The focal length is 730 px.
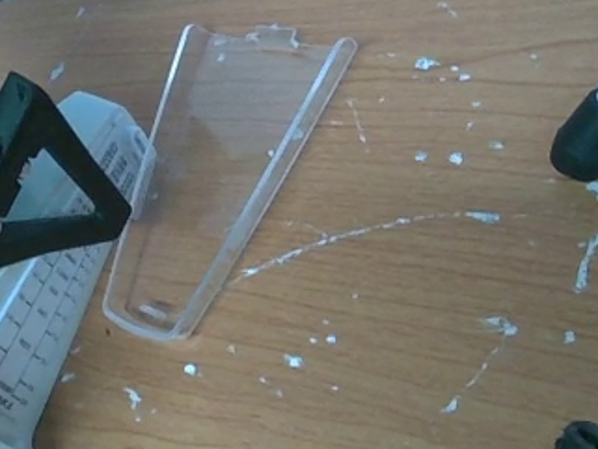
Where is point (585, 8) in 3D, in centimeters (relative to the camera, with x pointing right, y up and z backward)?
(10.1, 7.7, -27.3)

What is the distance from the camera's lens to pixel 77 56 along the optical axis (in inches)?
14.45

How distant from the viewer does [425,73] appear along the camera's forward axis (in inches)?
11.29

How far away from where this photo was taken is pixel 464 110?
0.27 metres

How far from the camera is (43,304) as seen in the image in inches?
10.68

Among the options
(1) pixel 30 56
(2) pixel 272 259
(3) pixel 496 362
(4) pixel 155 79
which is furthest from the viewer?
(1) pixel 30 56

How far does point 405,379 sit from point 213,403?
0.07m

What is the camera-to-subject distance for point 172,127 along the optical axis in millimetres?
323

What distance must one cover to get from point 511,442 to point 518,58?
13.4cm

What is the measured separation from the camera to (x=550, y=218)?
0.815ft

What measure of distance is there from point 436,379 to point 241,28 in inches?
7.04

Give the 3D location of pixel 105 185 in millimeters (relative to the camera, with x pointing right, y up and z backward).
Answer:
(-69, 14, -252)

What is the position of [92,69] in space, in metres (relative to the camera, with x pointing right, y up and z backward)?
(-0.105, 0.079, -0.359)

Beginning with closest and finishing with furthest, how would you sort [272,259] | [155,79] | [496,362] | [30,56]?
1. [496,362]
2. [272,259]
3. [155,79]
4. [30,56]

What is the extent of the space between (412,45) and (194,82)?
98 millimetres

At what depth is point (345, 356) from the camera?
0.834ft

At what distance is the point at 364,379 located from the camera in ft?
0.82

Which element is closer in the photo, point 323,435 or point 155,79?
point 323,435

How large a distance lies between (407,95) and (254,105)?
0.07 metres

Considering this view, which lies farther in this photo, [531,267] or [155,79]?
[155,79]

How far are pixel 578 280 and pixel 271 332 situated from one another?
10.2 centimetres

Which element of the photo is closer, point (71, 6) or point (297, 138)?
point (297, 138)

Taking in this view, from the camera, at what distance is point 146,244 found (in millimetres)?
303
